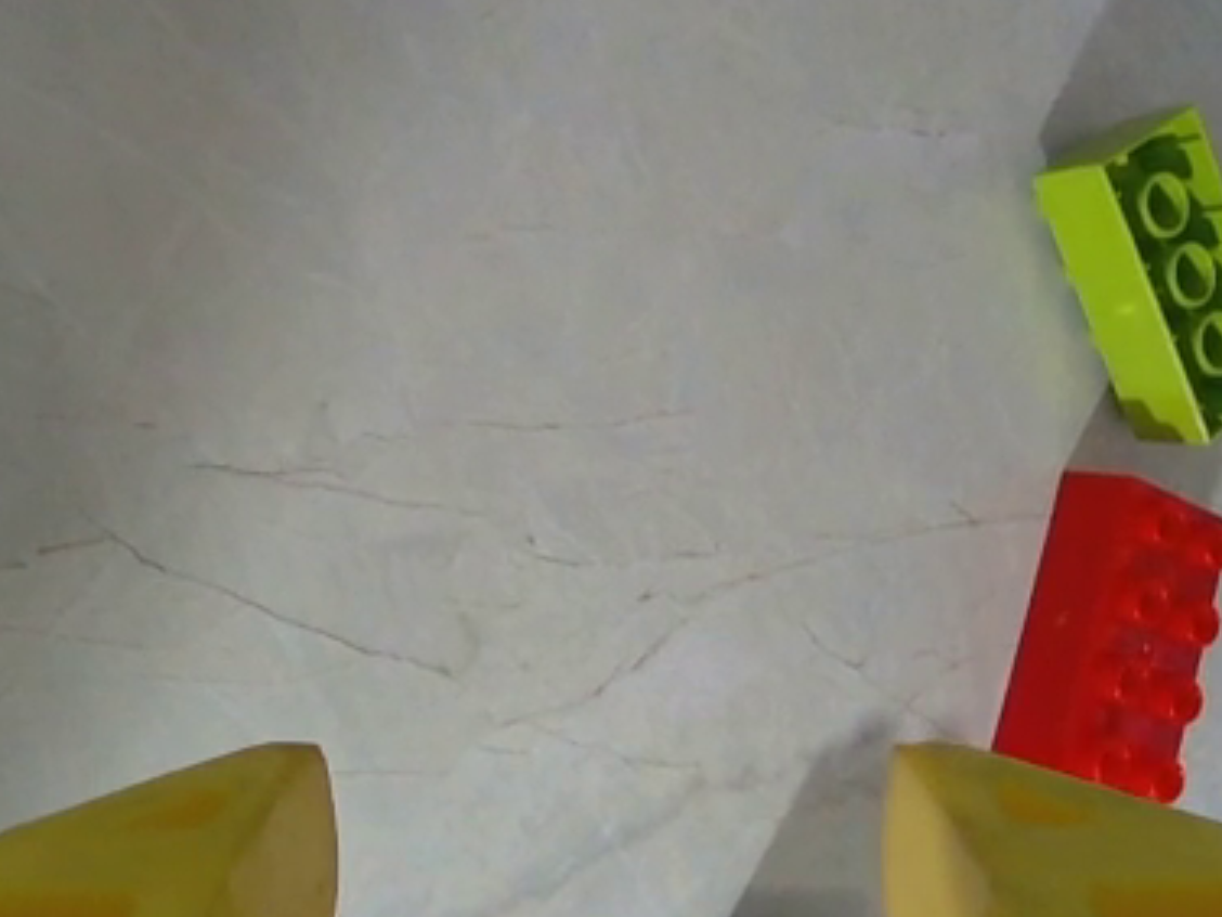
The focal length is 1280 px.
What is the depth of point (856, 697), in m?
0.248
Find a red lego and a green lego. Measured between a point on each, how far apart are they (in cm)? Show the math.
Red lego: pixel (1103, 700), depth ≈ 24.9 cm
Green lego: pixel (1158, 265), depth ≈ 26.0 cm
Gap across the image ≈ 8.7 cm
Depth gap = 26.0 - 24.9 = 1.1 cm
Distance = √(gap across the image² + depth gap²) = √(8.7² + 1.1²) = 8.8 cm
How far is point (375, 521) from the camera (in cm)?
20.9
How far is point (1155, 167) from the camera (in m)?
0.266
